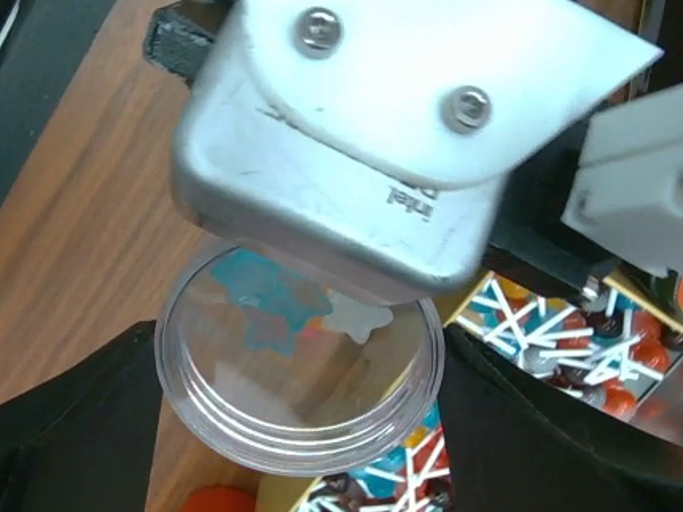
Could you estimate how far pixel column 263, row 447 is from the camera? [centimeters] Just the number.
Answer:
15.0
3.6 cm: is pixel column 16, row 412 farther than that from the camera? Write 1 for yes and 0 for no.
Answer:
1
Report the depth value at pixel column 425, row 18. [centimeters] Just the number.
Answer:
7.6
How far back from the lens is pixel column 608, row 199? [centimeters] Just the number.
Answer:
7.1
Distance of pixel column 626, row 247 from the lens? [centimeters] Just the number.
Answer:
7.7
What distance is pixel column 406, row 248 from the camera at? [centimeters] Just the number.
Answer:
7.4
Work out how far pixel column 314, row 197 is from the camera's viewpoint. [centimeters] Just the number.
Answer:
7.3
Work out how far pixel column 406, row 248 is from pixel column 425, row 18. [centimeters] Just the number.
Answer:
2.8
